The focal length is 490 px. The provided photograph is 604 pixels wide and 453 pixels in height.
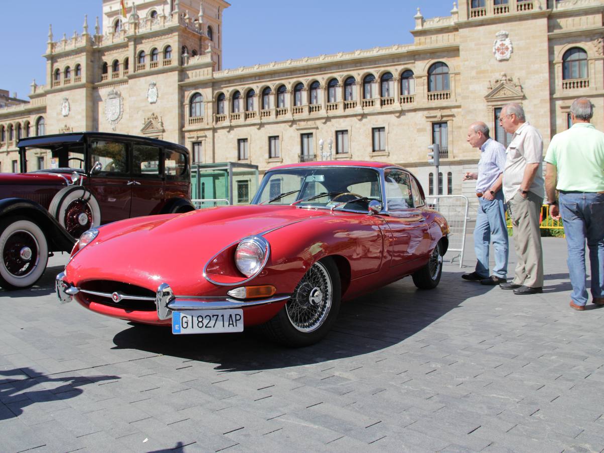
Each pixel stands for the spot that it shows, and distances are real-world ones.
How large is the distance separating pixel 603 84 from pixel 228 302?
34.7 metres

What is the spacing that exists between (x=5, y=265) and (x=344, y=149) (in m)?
33.2

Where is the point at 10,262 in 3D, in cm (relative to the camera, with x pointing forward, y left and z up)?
(605, 363, -45)

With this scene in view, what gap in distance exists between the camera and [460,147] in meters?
33.7

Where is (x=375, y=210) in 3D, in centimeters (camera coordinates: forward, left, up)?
(444, -67, 14)

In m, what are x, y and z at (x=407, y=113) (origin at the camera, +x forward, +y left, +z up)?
(35.55, -7.72, 8.23)

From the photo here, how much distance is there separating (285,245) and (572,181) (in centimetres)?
340

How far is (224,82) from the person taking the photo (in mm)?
41959

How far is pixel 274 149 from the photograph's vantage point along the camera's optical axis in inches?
1582

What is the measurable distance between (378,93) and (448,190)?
30.0ft

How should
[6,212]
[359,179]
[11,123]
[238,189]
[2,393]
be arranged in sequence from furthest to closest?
[11,123] > [238,189] > [6,212] > [359,179] > [2,393]

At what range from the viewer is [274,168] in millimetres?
5299

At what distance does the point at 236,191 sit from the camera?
3841cm

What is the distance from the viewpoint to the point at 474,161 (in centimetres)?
3301

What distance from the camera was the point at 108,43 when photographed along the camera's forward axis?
1880 inches

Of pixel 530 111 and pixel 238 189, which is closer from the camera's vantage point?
pixel 530 111

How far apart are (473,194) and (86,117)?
37.7 metres

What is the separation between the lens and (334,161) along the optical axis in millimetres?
5143

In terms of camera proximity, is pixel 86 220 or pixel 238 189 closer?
pixel 86 220

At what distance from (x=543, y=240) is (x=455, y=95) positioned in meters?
22.6

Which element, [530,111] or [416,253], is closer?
[416,253]

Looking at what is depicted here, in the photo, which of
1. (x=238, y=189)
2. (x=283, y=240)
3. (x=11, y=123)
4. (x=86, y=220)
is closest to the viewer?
(x=283, y=240)

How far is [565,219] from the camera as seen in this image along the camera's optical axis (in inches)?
202
